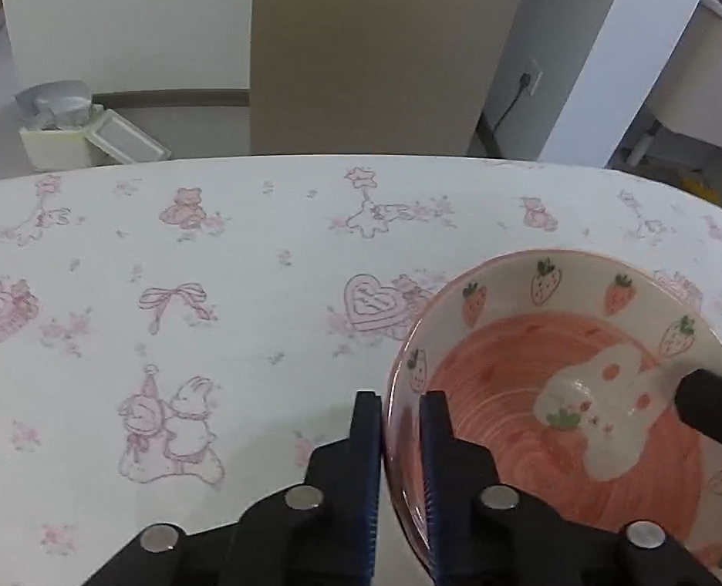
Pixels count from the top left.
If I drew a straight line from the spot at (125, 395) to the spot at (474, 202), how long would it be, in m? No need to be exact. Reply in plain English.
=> The actual distance between the spot at (125, 395) and the spot at (474, 202) is close to 0.21 m.
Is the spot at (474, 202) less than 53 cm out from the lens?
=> Yes
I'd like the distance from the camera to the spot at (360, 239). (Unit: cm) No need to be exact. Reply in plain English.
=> The range from the camera to the spot at (360, 239) is 24 cm.
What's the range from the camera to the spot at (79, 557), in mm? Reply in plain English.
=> The spot at (79, 557) appears at a camera distance of 132 mm.
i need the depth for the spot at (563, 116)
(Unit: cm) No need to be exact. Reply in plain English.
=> The camera is separated from the spot at (563, 116) by 109 cm.
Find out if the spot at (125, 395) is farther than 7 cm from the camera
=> Yes
